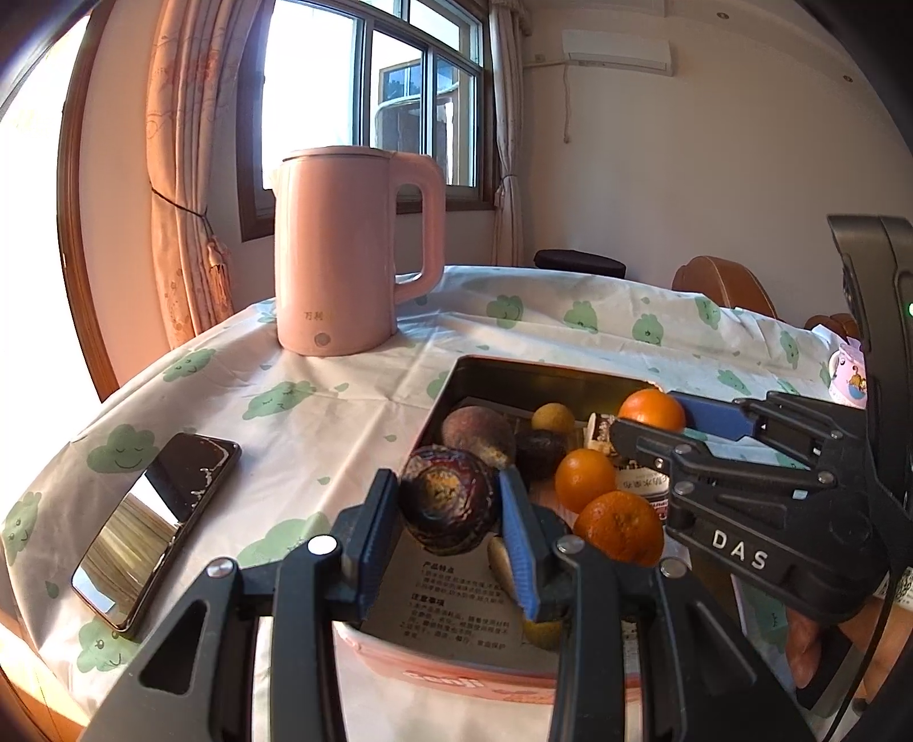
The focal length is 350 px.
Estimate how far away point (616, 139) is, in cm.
174.5
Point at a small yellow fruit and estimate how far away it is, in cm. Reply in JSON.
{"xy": [552, 418], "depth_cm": 22.1}
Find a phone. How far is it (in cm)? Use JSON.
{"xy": [160, 525], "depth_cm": 14.2}
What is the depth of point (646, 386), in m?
0.22
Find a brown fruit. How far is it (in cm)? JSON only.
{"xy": [477, 435], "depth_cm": 16.9}
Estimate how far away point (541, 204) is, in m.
2.26
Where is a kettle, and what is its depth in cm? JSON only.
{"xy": [348, 251], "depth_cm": 30.9}
